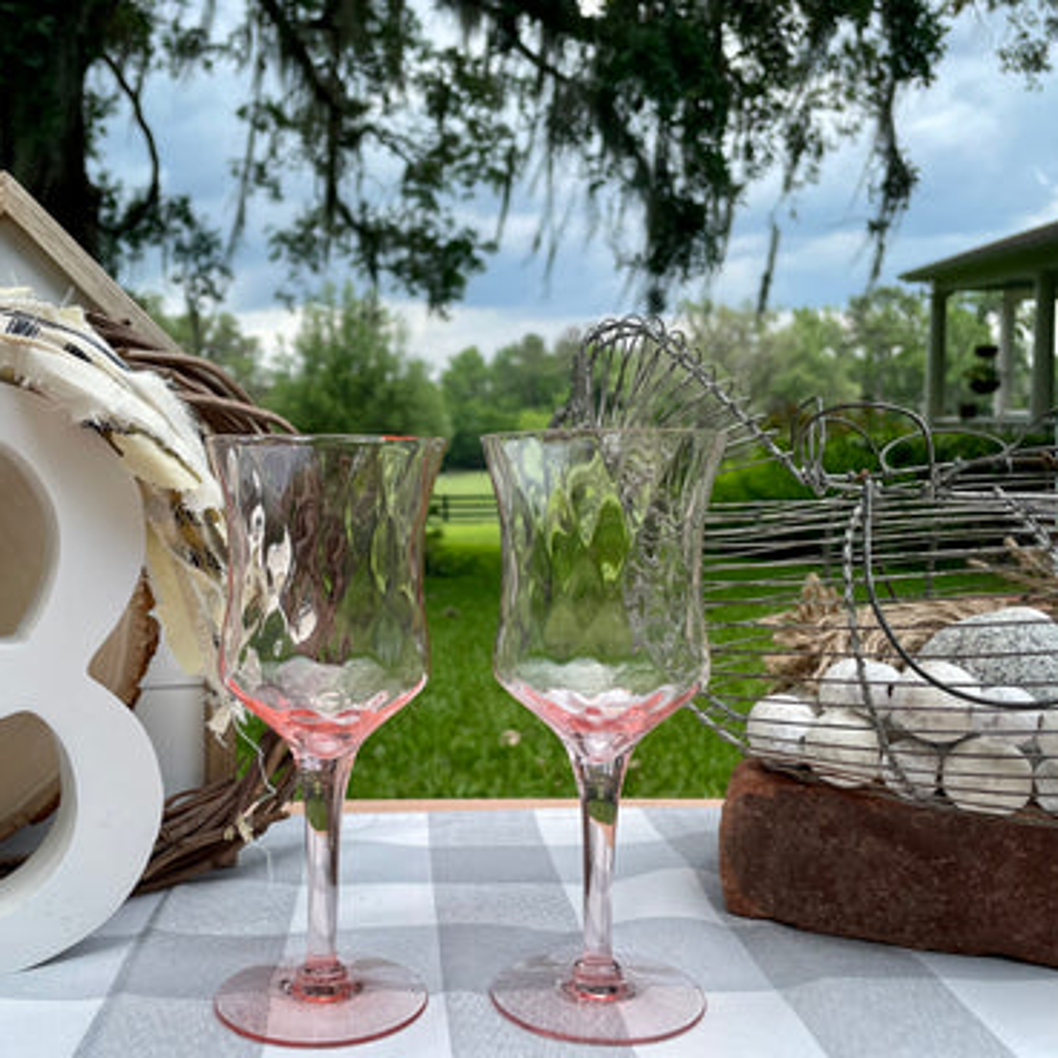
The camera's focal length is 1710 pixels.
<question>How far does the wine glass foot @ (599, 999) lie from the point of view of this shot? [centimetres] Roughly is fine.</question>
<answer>55cm.</answer>
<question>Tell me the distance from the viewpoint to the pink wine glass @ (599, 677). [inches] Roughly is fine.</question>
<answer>21in.</answer>
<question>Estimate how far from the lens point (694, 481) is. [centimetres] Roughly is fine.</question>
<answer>54cm.</answer>
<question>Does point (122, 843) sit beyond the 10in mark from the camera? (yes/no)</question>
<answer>Yes.</answer>
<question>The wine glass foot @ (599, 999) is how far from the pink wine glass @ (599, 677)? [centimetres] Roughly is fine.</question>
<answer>11cm.</answer>
